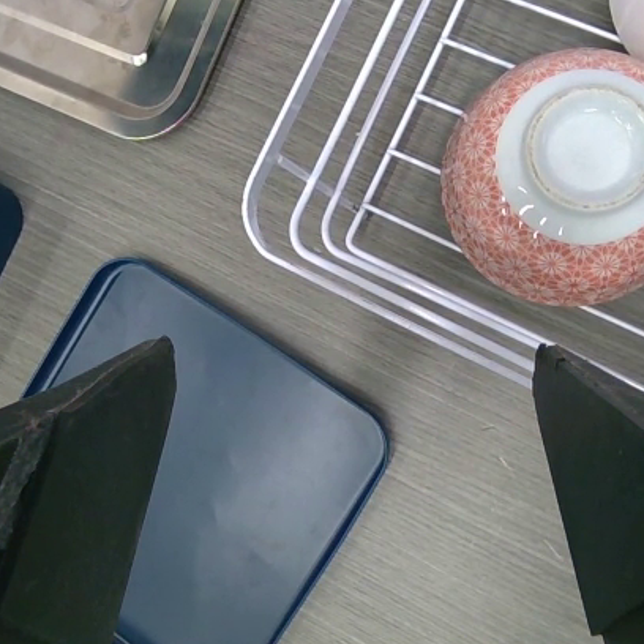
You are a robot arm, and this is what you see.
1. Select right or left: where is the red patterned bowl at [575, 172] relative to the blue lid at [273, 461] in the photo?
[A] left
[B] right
B
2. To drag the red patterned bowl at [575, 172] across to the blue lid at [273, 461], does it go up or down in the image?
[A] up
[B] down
B
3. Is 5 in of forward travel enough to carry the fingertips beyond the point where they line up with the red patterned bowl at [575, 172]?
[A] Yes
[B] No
A
